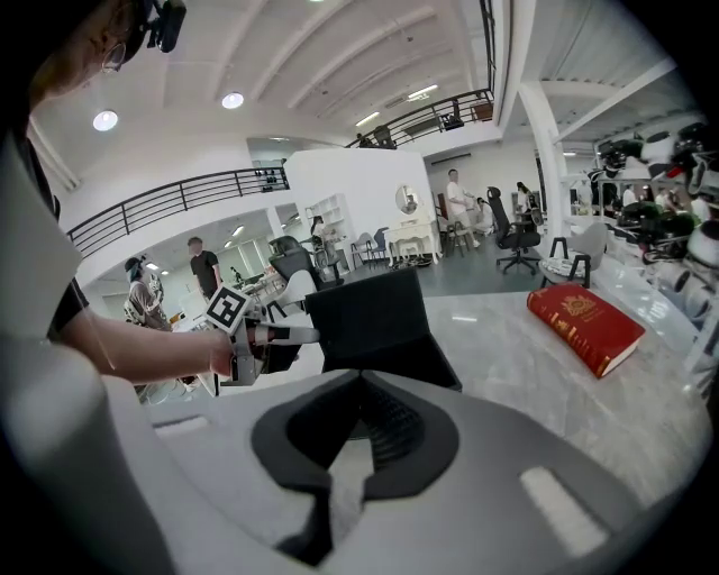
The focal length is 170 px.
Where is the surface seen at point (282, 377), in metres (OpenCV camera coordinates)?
(-0.214, 0.256, 0.417)

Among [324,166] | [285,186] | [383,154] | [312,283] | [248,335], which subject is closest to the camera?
[248,335]

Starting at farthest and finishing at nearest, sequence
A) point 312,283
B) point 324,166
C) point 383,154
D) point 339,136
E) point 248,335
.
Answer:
point 339,136 → point 324,166 → point 383,154 → point 312,283 → point 248,335

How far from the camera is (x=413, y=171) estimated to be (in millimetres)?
2824

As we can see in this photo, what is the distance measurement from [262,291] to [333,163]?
193.51 inches

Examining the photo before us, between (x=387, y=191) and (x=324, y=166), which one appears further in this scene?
(x=324, y=166)

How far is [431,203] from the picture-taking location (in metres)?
2.92

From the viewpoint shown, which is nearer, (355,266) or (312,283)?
(312,283)

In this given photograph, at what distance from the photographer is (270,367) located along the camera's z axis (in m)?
0.26

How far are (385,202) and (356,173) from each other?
999mm

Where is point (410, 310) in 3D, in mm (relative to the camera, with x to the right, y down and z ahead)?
(89, 42, 286)

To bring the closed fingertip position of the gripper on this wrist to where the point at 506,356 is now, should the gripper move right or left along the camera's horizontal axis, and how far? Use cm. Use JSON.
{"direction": "right", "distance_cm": 31.3}

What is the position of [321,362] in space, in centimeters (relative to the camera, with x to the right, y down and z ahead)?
(-10.4, 21.1, 44.2)

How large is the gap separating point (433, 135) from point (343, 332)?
5.28 m

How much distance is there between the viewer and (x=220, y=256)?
20.714 feet

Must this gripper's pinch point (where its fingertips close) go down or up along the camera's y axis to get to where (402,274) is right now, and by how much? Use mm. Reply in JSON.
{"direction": "up", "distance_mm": 72}

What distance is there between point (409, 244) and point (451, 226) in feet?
2.94

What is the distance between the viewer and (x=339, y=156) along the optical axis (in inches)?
136.43

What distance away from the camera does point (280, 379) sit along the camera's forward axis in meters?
0.42

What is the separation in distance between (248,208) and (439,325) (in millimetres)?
5492

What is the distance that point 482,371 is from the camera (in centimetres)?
27.0

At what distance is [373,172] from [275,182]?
3840mm

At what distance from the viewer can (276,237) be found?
4.85m

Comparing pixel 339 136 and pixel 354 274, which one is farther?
pixel 339 136

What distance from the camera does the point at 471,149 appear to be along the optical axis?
3.46 meters

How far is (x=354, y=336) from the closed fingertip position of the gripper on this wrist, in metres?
0.19

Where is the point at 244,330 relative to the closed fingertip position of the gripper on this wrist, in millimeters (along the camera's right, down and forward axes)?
(-163, 13, 113)
